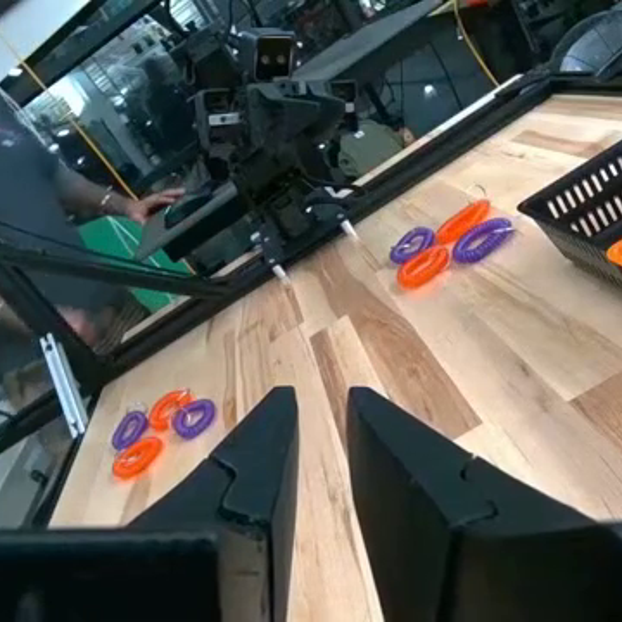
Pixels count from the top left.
- If someone wants to set a spoon beside the purple coiled plastic spring keychain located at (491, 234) on the same side as the gripper, which side, right or left, in the camera's view should they use?
= left
- Which side of the orange coil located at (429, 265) do I nudge, right or left, so it ends up farther from the middle of the image?
= left
- Pushing the purple coiled plastic spring keychain from its right side in the image, would it travel toward the edge or the middle of the photo?
= the middle
- Turning the image 90 degrees clockwise, in which half would the orange coil land, top or bottom?
= bottom
